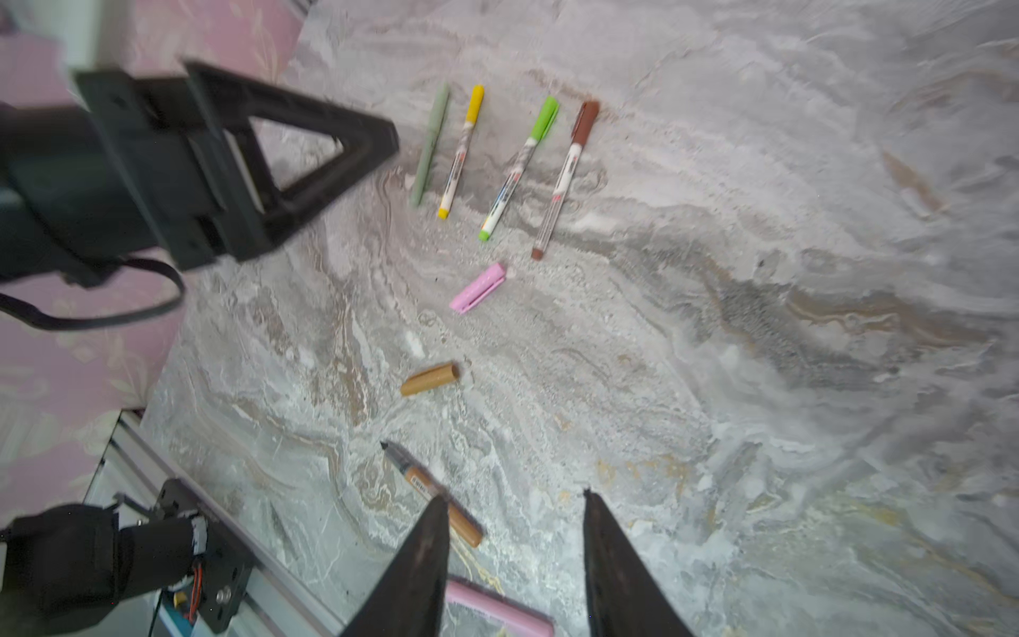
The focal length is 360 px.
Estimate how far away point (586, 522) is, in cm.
8.7
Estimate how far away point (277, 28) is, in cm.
65.0
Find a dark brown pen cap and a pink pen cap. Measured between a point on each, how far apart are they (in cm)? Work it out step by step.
Dark brown pen cap: at (589, 111), depth ≈ 31.1 cm
Pink pen cap: at (493, 277), depth ≈ 31.1 cm
Offset across the image ≈ 15.8 cm
Depth offset = 31.1 − 31.1 = 0.0 cm
Straight-line distance = √(offset across the image² + depth offset²) = √(15.8² + 0.0²) = 15.8 cm
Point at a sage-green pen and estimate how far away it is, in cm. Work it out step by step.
Pixel: (440, 102)
Opposite edges: (413, 205), (445, 83)
Size in the image = √((445 − 413)² + (205 − 83)²) = 126 px
Real size ≈ 14.0 cm
Distance from the camera = focal length × real size / size in the image = 360 × 14.0 / 126 = 40.0 cm
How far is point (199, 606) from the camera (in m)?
0.366
